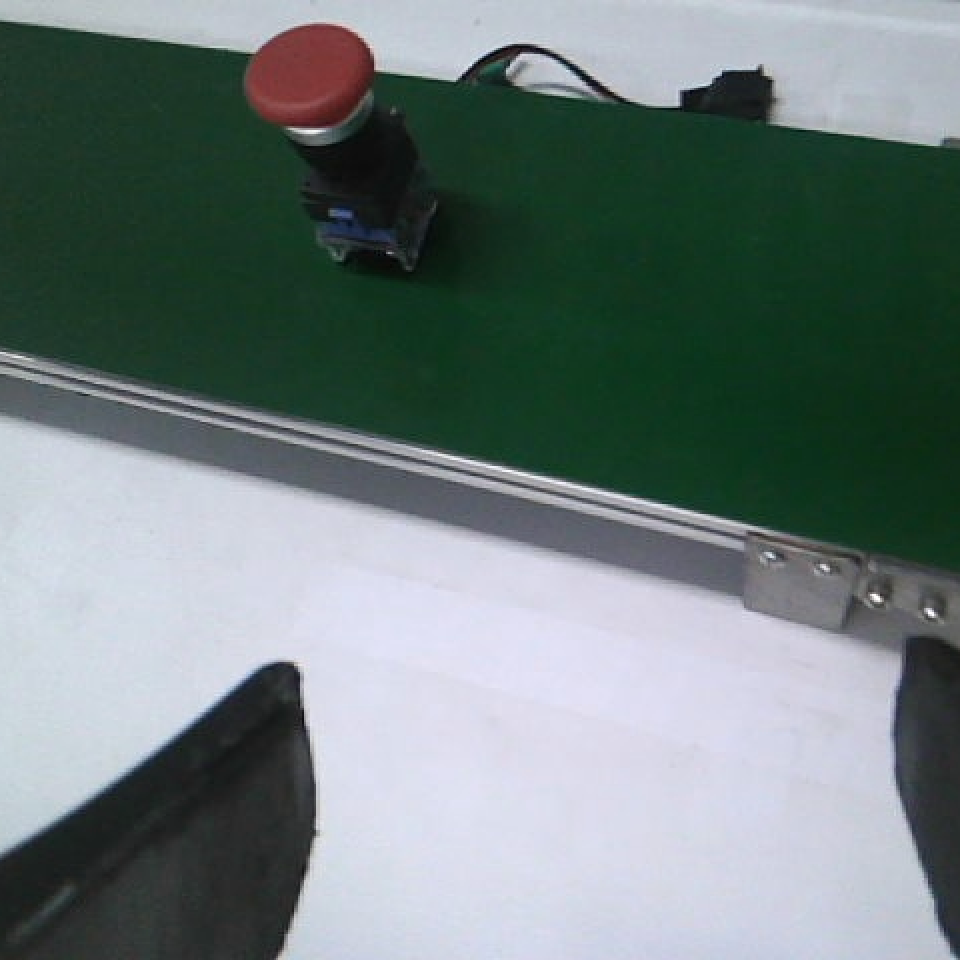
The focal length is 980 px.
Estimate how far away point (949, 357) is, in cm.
29.9
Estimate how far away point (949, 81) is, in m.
0.43
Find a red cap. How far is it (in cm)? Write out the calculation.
Position in the image: (311, 75)
Endpoints: (245, 76), (373, 76)
Span in the image = 373 - 245 = 128 px
Real span ≈ 3.6 cm
Depth = focal length × real span / span in the image = 980 × 3.6 / 128 = 27.6 cm
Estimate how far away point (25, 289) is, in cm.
35.6
